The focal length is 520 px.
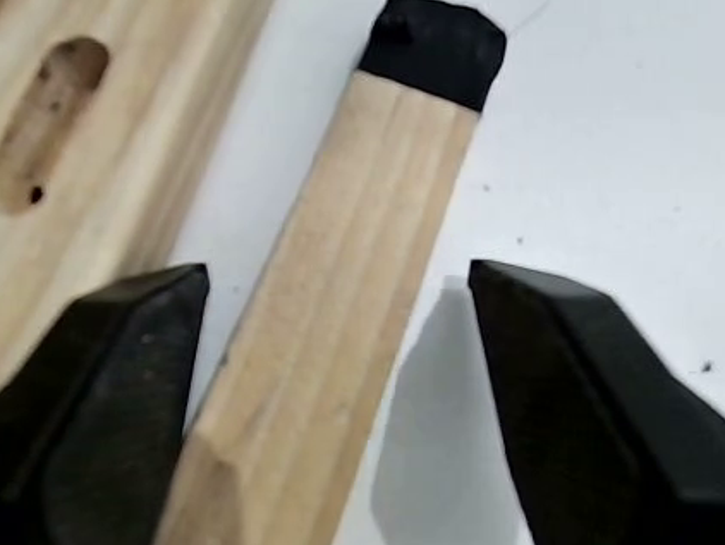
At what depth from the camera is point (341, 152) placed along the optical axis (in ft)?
0.317

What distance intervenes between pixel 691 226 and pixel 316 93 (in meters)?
0.079

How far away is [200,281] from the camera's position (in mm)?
88

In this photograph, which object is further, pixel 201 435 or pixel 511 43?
pixel 511 43

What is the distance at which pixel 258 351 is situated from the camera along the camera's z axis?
0.283 ft

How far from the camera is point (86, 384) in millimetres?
58

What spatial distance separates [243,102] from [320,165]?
0.098 ft

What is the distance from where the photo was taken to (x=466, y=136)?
100 millimetres

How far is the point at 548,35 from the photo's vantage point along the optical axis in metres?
0.115

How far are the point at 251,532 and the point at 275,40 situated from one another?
0.099 m

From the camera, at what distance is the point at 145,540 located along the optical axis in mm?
72

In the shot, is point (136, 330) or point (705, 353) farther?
point (705, 353)

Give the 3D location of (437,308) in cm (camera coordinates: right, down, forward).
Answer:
(1.4, 0.7, 10.1)

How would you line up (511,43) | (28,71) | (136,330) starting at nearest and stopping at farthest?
(136,330), (28,71), (511,43)

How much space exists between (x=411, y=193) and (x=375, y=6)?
0.051 meters

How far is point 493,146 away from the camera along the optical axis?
0.109m

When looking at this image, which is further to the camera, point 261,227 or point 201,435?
point 261,227

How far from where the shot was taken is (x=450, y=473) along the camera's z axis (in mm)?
92

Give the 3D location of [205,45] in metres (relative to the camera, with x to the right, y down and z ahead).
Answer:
(-0.029, -0.042, 0.094)

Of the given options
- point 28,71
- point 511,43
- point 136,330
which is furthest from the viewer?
point 511,43

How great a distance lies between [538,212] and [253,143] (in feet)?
0.193

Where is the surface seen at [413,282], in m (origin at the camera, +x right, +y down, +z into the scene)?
(0.009, 0.002, 0.093)
